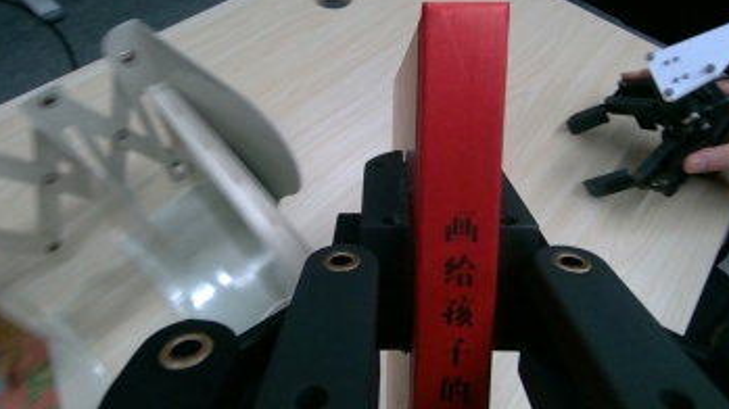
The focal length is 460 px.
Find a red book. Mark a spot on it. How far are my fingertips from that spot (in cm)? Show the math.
Where the fingertips would meet: pixel (427, 188), depth ≈ 11.4 cm
Red book: pixel (454, 161), depth ≈ 6.7 cm
Ahead = object depth - fingertip depth = 6.7 - 11.4 = -4.7 cm
Right of the fingertips ≈ 0.0 cm
Down from the fingertips ≈ -0.7 cm
Distance = √(ahead² + right² + down²) = √((-4.7)² + 0.0² + (-0.7)²) = 4.8 cm
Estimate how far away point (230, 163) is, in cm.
26.6
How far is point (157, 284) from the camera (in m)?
0.345
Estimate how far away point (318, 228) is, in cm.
39.0
